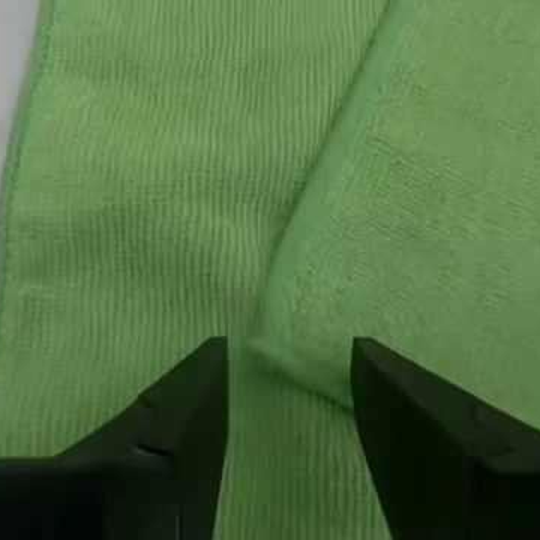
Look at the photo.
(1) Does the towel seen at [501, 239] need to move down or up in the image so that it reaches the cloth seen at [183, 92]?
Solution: up
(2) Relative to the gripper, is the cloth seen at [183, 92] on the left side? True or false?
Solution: true
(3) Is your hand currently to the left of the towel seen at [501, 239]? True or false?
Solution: true
